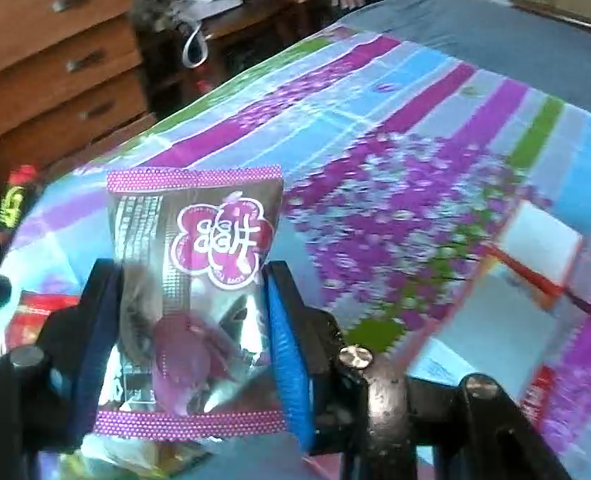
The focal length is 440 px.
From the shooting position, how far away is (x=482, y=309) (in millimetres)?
227

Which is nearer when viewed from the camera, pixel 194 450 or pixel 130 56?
pixel 194 450

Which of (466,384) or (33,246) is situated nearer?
(466,384)

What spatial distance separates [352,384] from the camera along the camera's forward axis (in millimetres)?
82

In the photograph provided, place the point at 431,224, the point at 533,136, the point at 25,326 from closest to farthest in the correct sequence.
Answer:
the point at 25,326
the point at 431,224
the point at 533,136

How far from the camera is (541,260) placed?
0.301m

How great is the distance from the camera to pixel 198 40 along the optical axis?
1.266 metres

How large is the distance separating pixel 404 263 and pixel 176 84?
1289 millimetres

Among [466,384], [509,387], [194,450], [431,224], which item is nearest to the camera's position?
[466,384]

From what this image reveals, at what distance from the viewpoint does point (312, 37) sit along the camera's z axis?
922 mm

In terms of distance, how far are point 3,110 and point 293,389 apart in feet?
3.750

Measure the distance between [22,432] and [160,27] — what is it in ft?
4.635

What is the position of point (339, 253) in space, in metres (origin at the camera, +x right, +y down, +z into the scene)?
(0.050, 0.015, 0.492)

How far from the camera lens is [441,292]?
44.9 cm

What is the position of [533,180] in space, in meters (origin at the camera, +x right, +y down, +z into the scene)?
(0.345, -0.066, 0.550)

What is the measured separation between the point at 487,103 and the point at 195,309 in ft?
2.377

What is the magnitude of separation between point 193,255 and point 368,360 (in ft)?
0.185

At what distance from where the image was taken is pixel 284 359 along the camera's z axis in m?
0.100

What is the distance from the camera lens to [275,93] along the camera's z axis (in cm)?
74.0

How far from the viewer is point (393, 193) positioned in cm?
55.4

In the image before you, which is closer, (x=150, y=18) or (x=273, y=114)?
(x=273, y=114)

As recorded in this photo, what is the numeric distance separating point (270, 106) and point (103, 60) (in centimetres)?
64.2

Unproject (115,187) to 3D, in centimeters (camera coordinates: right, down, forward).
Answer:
(-5.0, -1.4, 11.5)
